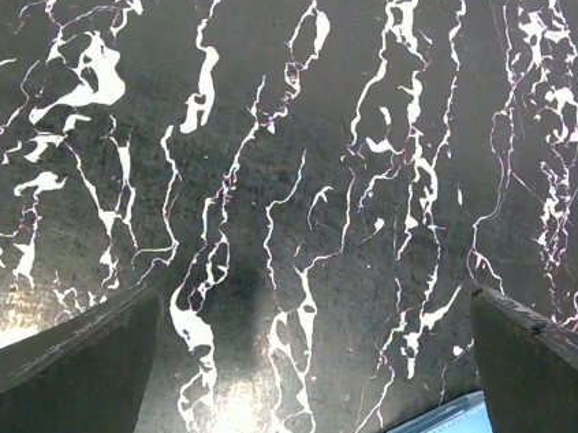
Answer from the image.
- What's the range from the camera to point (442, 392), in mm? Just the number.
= 309
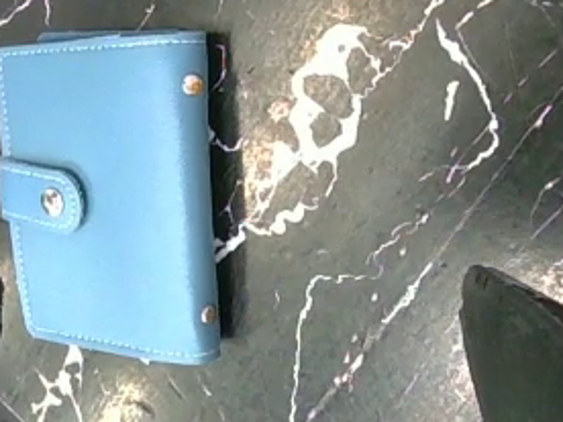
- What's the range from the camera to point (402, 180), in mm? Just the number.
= 231
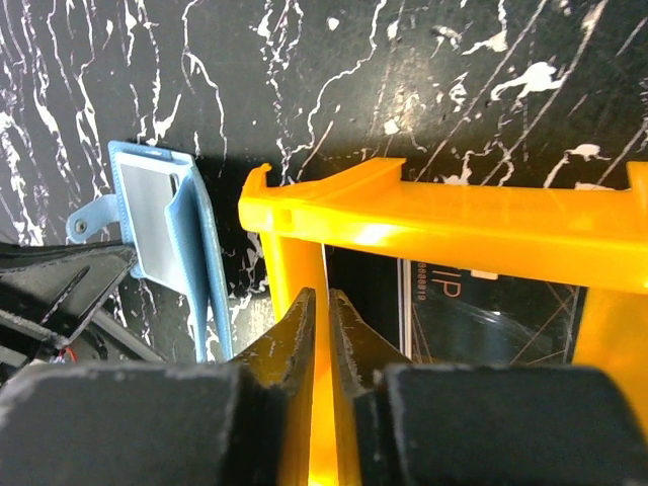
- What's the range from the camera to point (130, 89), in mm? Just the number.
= 245
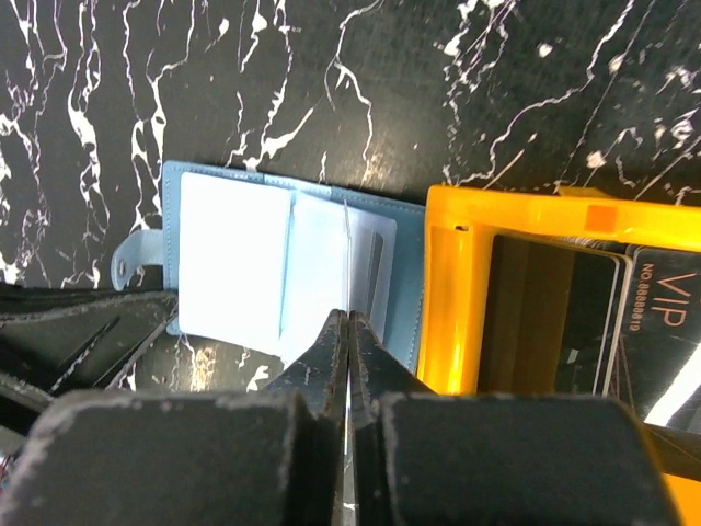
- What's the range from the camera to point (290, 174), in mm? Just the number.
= 225
